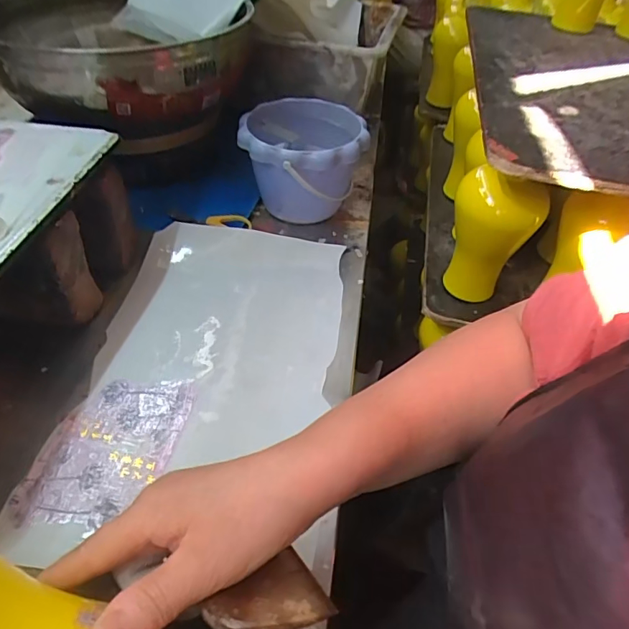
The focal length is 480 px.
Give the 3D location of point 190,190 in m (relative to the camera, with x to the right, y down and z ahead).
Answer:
(-0.186, -0.186, 0.715)

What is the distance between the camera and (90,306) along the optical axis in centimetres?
47.5

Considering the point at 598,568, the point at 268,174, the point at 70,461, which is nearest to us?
the point at 598,568

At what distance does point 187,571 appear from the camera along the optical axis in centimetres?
22.4

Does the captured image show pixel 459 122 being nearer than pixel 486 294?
No

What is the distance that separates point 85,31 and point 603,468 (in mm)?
948

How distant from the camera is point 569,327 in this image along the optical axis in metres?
0.289

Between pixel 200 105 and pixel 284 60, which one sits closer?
pixel 200 105

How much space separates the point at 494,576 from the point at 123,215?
18.62 inches

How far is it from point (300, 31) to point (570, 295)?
2.016ft

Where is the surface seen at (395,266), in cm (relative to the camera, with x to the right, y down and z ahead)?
(20.8, -12.3, 121.6)

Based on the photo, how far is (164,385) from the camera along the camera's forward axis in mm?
434

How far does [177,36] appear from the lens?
0.654 m

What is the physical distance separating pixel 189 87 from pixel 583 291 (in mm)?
458

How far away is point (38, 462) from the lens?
381 millimetres

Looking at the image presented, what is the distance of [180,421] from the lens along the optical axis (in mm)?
411

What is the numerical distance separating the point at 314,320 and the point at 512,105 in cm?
34.3

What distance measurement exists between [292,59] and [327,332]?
49.8 centimetres

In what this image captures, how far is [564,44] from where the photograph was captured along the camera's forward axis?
76.4 centimetres

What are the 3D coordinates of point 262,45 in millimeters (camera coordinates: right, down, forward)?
(-81, -416, 739)

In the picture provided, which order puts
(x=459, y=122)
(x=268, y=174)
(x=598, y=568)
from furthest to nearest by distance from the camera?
1. (x=459, y=122)
2. (x=268, y=174)
3. (x=598, y=568)

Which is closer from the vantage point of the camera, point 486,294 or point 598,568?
point 598,568

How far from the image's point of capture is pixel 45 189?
1.368 feet
